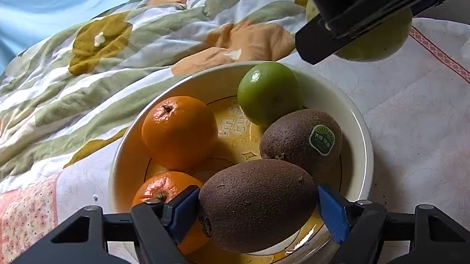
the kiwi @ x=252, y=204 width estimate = 6 centimetres
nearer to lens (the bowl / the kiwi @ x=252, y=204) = the kiwi
